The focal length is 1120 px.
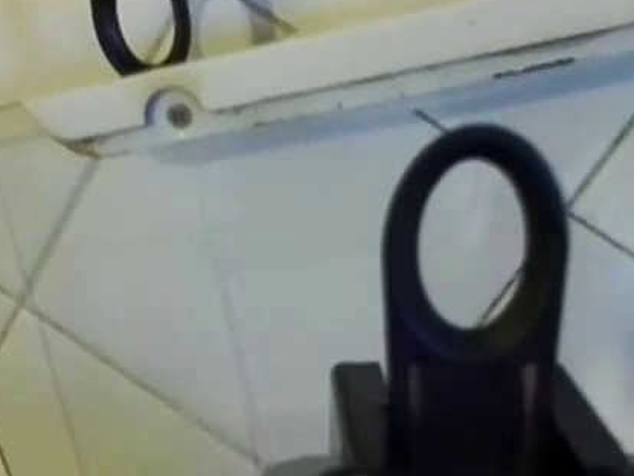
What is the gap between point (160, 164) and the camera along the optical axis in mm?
296

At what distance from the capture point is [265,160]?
0.289 meters

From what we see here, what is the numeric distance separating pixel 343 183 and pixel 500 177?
0.039 meters

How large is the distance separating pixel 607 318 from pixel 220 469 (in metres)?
0.117

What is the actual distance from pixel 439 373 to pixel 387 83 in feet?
0.377

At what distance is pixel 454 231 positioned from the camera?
283 millimetres

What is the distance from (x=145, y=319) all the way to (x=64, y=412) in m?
0.043

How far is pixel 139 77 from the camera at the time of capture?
0.252 meters

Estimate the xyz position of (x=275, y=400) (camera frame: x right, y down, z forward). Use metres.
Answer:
(-0.012, 0.045, 0.308)

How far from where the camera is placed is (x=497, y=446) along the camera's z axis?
0.151 m

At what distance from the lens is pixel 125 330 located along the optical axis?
313 millimetres

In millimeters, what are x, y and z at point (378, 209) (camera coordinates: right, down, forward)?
(15, -7, 286)

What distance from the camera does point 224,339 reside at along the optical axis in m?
0.307

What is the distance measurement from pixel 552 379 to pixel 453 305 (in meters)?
0.136

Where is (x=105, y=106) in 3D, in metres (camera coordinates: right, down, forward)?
(-0.049, -0.030, 0.256)

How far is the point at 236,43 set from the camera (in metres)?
0.284

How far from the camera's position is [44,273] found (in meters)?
0.314
